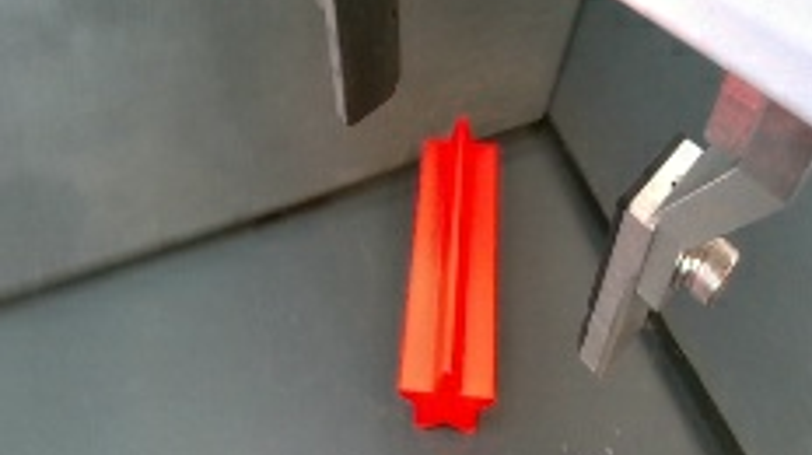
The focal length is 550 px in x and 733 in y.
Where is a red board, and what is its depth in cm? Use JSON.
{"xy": [446, 372], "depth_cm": 18.9}
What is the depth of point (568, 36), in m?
0.279
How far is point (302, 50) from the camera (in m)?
0.245
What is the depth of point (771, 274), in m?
0.202
